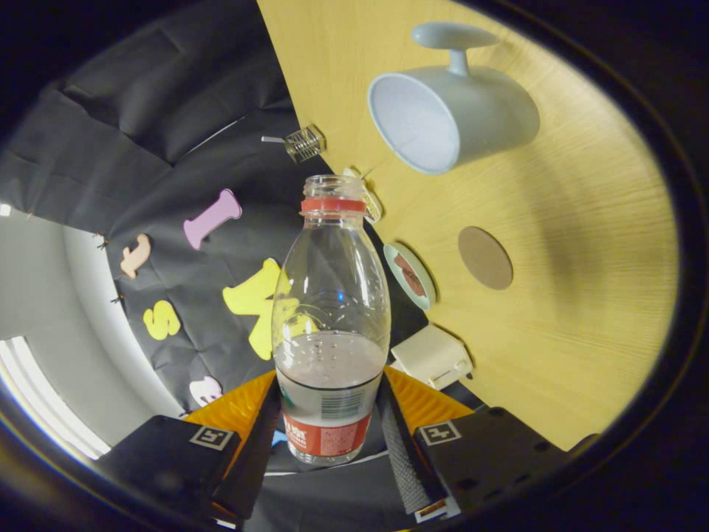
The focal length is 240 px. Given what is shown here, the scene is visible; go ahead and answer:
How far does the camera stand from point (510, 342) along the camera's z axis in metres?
0.31

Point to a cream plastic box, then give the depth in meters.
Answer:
(433, 355), 0.511 meters

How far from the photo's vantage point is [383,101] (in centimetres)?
10.3

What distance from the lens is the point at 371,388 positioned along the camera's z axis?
106 mm

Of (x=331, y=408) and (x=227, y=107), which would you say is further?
(x=227, y=107)

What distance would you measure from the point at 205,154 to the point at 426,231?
3.335ft

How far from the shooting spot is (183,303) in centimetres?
84.8

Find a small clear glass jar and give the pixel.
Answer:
(305, 142)

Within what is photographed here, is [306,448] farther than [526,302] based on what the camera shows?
No

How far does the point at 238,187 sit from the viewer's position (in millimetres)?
859

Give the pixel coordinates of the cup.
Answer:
(453, 118)

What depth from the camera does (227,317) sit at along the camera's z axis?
858mm

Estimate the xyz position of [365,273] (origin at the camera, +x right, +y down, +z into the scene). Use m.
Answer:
(0.005, 0.004, 0.106)

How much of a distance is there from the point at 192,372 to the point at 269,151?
3.915 feet

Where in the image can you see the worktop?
(584, 310)

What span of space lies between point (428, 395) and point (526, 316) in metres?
0.24

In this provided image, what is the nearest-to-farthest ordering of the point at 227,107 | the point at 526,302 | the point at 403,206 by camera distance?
the point at 526,302 → the point at 403,206 → the point at 227,107

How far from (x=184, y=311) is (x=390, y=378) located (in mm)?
1061

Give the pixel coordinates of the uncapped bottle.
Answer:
[331, 325]

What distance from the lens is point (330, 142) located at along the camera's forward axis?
52.8 centimetres

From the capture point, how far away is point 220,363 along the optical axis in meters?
0.84

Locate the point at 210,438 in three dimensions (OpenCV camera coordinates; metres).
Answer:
(-0.049, 0.070, 0.052)
